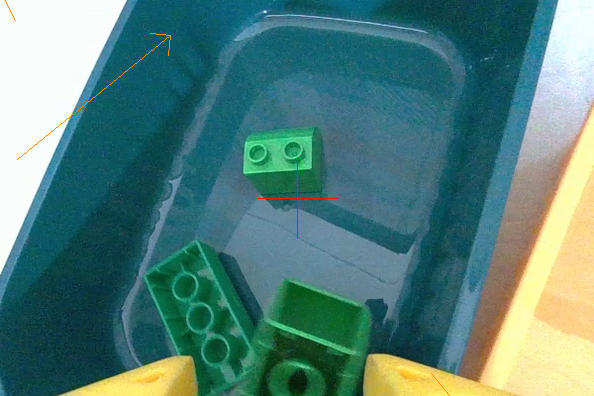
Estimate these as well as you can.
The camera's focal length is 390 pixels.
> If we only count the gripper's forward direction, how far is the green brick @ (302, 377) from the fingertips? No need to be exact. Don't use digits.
three centimetres
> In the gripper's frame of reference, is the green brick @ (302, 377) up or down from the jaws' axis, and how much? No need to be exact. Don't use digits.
down three centimetres
